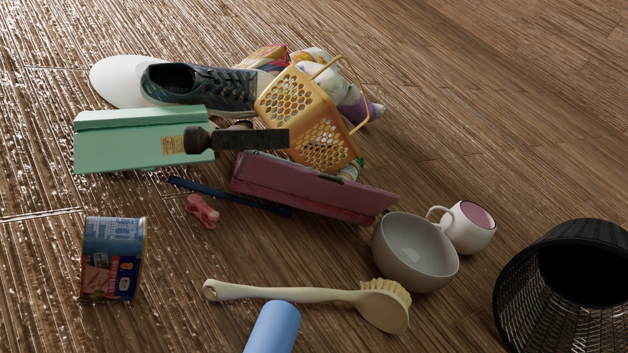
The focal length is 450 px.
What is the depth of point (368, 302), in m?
0.529
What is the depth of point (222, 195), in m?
0.664
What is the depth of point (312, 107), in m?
0.694
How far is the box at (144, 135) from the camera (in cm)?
65.4
